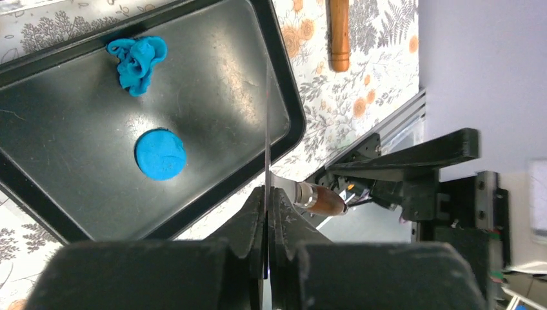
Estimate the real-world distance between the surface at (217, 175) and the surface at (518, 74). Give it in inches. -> 24.1in or so.
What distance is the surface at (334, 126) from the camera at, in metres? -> Approximately 0.529m.
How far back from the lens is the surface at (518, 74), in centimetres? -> That's 54.2cm.
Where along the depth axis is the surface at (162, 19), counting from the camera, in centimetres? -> Approximately 29.5cm.
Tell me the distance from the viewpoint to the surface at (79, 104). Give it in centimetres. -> Close to 27.6cm.
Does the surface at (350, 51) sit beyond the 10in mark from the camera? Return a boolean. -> true
